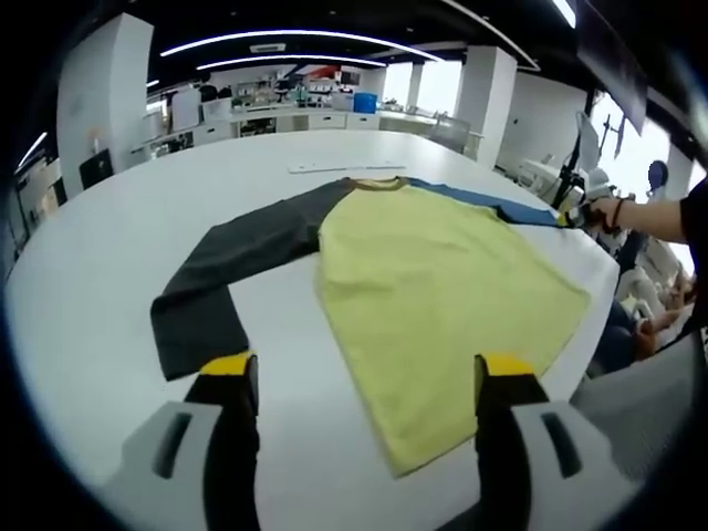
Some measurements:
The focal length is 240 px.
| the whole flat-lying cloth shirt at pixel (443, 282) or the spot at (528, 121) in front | the whole flat-lying cloth shirt at pixel (443, 282) |
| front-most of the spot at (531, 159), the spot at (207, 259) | the spot at (207, 259) |
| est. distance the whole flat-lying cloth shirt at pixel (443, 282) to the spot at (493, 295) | 0.07 metres |
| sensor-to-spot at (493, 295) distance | 0.24 metres |
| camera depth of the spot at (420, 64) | 4.74 metres |
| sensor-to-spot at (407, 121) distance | 2.56 metres |
